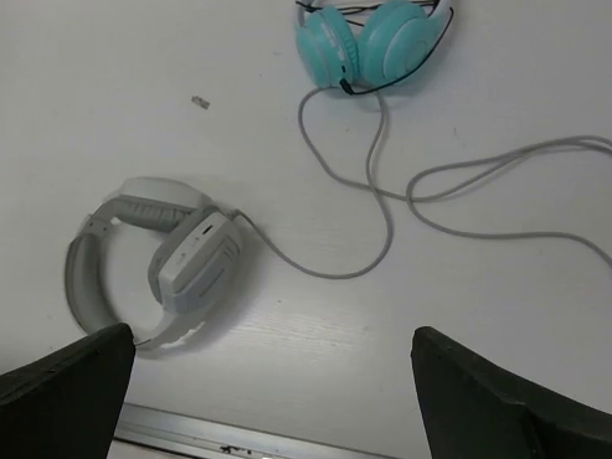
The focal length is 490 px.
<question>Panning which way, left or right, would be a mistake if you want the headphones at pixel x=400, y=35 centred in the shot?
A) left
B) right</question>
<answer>A</answer>
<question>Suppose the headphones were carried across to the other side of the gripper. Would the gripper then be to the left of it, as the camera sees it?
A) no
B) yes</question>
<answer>A</answer>
